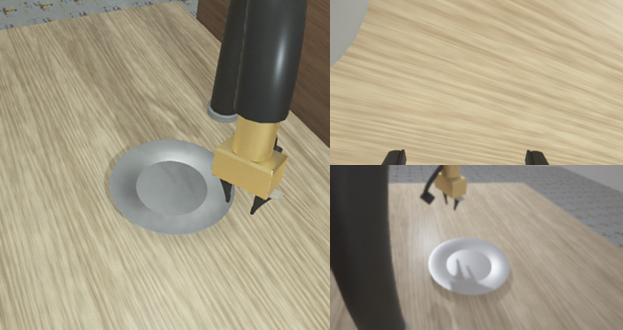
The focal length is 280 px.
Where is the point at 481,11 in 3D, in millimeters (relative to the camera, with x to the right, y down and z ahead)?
(4, -53, 203)

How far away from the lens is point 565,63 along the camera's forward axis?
0.825 ft

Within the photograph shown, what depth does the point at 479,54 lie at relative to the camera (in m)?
0.232

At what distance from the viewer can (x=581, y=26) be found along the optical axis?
0.225m

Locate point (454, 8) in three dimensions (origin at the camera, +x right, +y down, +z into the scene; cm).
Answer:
(-1.6, -5.4, 19.9)

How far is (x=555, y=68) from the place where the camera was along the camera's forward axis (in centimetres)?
25.4

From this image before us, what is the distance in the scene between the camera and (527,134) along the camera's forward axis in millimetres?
325

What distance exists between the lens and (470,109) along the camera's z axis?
0.922 feet

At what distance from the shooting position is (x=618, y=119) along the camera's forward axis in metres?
0.325

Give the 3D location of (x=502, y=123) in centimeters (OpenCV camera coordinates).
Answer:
(2.8, 4.5, 30.4)

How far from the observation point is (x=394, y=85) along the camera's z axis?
24.5cm

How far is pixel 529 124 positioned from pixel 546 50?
10.5 cm

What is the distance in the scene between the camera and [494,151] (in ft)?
1.129
